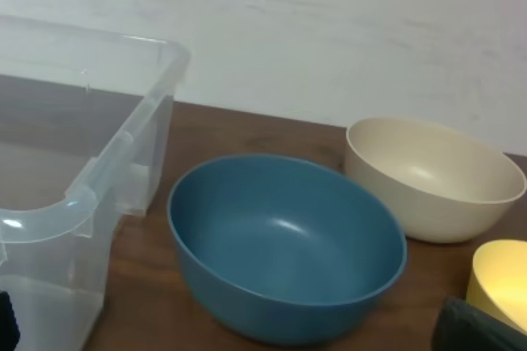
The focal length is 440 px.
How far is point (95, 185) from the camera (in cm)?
19.7
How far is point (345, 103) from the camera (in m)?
0.59
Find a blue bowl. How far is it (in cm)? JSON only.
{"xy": [292, 251], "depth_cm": 36.9}
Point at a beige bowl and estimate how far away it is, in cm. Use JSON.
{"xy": [447, 184], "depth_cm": 47.9}
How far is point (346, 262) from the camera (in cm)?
34.9
